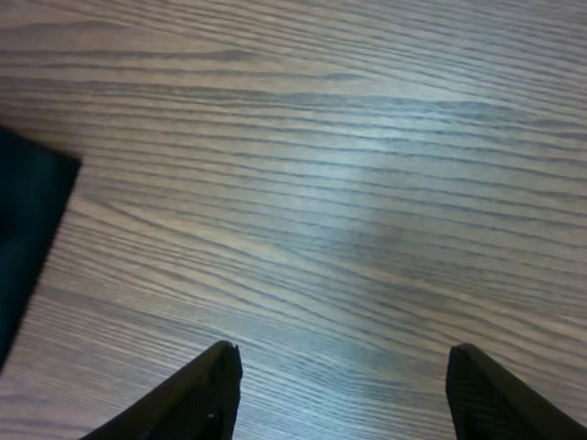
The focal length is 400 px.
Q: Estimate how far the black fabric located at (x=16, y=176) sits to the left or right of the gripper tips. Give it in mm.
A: left 226
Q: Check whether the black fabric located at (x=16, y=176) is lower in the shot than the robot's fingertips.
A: no
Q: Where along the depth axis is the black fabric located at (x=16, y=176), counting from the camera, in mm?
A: 271
